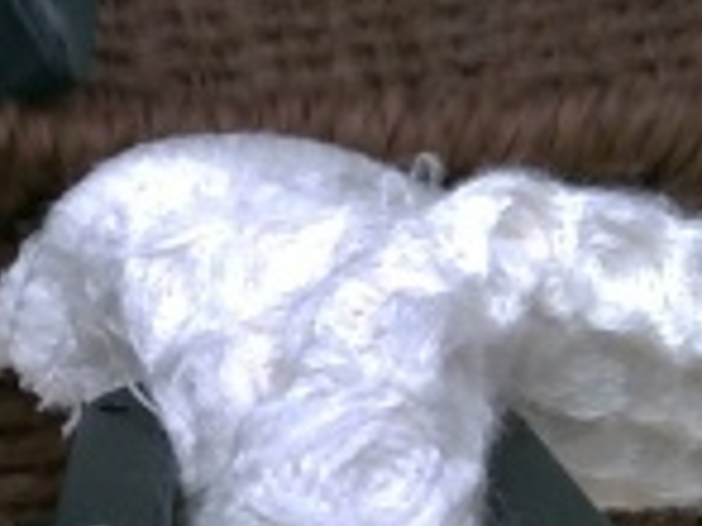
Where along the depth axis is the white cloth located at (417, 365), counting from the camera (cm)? That's 7.8cm.
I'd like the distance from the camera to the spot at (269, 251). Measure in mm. It's 82mm away.
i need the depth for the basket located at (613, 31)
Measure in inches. Estimated at 12.4in.
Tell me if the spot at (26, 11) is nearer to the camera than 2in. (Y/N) N
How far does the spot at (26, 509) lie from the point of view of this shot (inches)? Looks like 6.2in.
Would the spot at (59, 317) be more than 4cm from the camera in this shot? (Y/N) Y
